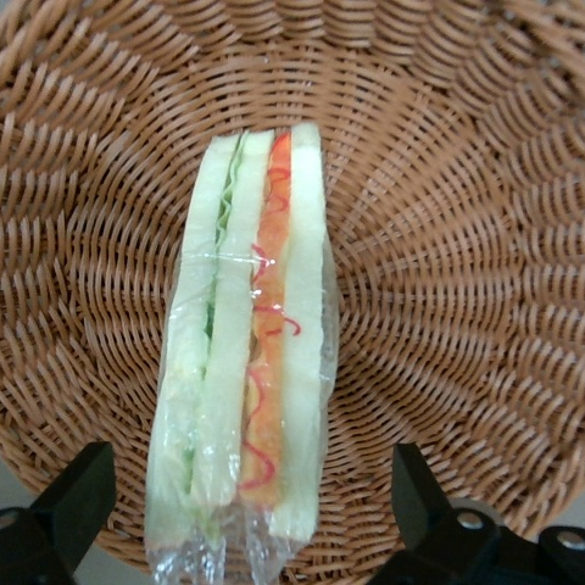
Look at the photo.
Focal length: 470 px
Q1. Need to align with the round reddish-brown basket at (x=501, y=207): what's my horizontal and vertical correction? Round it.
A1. right 11 cm, up 8 cm

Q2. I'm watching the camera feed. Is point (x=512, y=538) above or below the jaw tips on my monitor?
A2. below

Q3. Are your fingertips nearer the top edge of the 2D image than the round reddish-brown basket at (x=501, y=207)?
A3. no

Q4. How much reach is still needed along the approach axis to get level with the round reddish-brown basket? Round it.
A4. 6 cm

